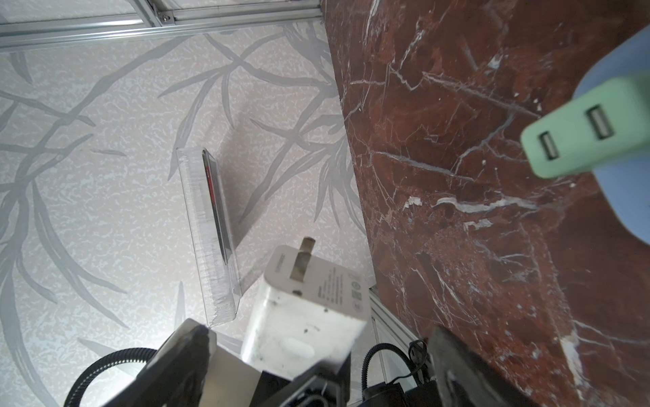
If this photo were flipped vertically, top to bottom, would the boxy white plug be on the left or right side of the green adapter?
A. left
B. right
A
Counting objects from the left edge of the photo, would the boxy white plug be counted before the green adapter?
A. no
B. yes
B
